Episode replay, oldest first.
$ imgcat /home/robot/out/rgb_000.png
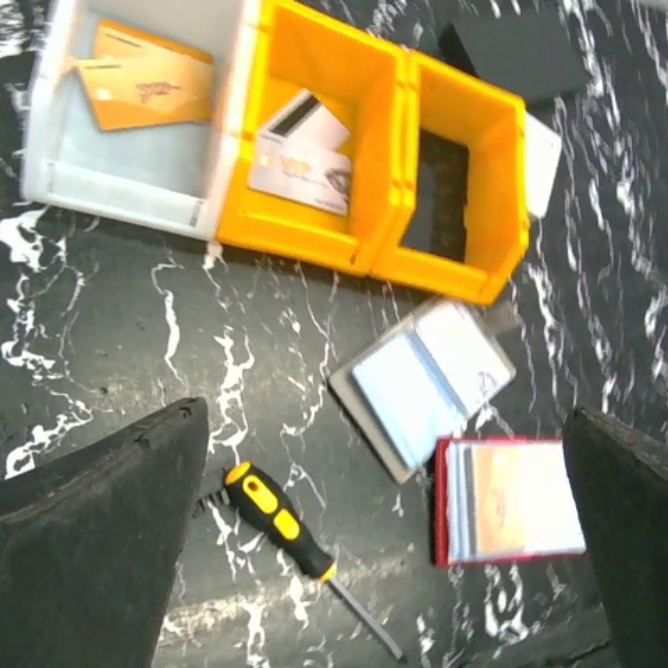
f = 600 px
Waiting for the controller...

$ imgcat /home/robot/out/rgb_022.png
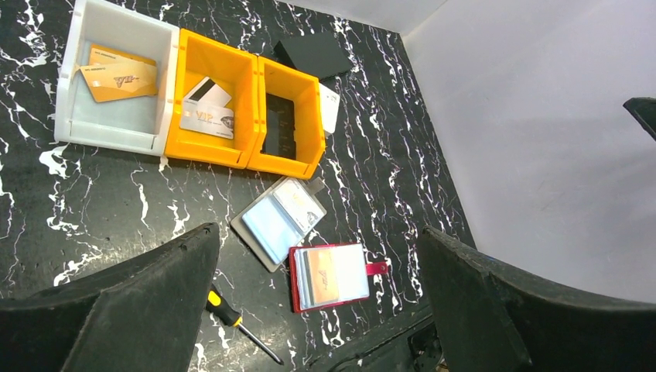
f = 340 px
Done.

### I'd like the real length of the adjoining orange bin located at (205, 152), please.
18.1 centimetres

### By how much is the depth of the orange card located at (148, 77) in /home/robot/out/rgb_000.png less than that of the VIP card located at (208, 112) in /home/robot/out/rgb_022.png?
9.2 centimetres

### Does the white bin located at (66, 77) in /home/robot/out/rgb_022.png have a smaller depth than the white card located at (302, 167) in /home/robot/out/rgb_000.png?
Yes

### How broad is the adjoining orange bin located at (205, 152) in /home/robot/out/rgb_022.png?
11.7 centimetres

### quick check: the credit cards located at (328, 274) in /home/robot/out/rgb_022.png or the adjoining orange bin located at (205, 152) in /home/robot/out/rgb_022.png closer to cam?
The adjoining orange bin

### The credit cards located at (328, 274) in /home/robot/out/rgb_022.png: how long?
8.3 centimetres

